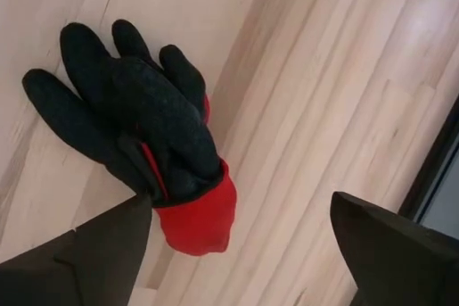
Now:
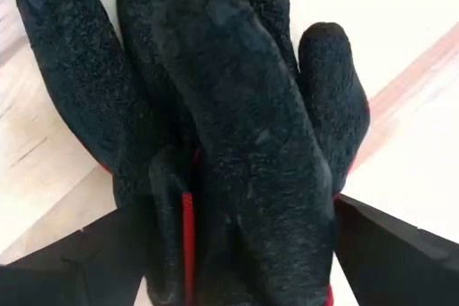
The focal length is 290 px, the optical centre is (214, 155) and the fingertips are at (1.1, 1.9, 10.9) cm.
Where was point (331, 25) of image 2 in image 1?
[169, 46]
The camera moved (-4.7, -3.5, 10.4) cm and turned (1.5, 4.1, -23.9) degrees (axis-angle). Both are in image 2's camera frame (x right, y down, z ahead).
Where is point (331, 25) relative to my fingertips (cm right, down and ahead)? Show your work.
In image 1: (169, 46)
Lens distortion: small
With the camera's turn undone = (169, 46) rotated by (-1.5, -4.1, 23.9) degrees = (195, 40)
Shift in x = 195 - 331 = -136 px
Pixels from centre = 195 - 214 = -19 px
Depth = (focal length · move right - pixels from centre · move ahead) / shift = (290 · (-4.7) - (-19) · 10.4) / (-136) = (-1363 - (-197.6)) / (-136) = -1165.4 / (-136) = 8.6 cm
Right of the camera = (x - centre x) · depth / focal length = (331 - 214) · 8.6 / 290 = 3.5 cm
Down from the camera = (y - centre y) · depth / focal length = (25 - 155) · 8.6 / 290 = -3.9 cm
Offset = (right, down, depth) - fingertips = (3.5, -3.9, 8.6) - (1.1, 1.9, 10.9) = (2.4, -5.8, -2.3) cm
Between the fingers? no
